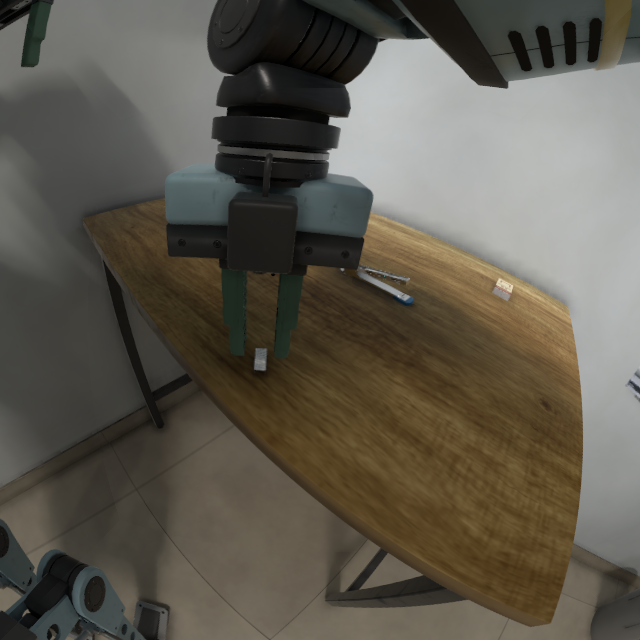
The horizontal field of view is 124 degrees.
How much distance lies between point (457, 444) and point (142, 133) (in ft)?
2.588

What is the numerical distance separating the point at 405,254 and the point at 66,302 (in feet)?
2.545

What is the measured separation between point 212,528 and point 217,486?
144 mm

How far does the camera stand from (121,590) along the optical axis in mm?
429

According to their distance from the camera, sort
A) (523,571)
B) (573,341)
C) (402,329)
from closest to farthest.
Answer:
(523,571), (402,329), (573,341)

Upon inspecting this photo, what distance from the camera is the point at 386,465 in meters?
0.178

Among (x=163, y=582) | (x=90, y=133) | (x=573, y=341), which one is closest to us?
(x=573, y=341)

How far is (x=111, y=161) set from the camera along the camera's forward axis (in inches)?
18.74

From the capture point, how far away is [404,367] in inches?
10.28

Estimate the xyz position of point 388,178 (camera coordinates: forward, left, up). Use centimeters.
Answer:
(65.8, -16.9, 34.8)

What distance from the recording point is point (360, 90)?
591mm

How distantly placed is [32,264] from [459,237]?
0.973 meters

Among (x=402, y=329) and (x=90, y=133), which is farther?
(x=90, y=133)

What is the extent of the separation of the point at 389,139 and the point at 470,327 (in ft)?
1.717

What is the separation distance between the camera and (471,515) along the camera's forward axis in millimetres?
148

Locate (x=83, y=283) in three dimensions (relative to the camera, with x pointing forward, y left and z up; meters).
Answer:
(0.558, 0.578, 0.089)

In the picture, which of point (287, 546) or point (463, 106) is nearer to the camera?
point (463, 106)

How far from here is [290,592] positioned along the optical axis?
0.557 m

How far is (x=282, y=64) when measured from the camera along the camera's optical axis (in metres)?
0.101

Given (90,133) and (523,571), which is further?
(90,133)

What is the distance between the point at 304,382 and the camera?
0.230 m

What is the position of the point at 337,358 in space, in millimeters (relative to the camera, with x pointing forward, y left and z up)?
(259, -15, -34)

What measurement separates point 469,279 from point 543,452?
0.339m
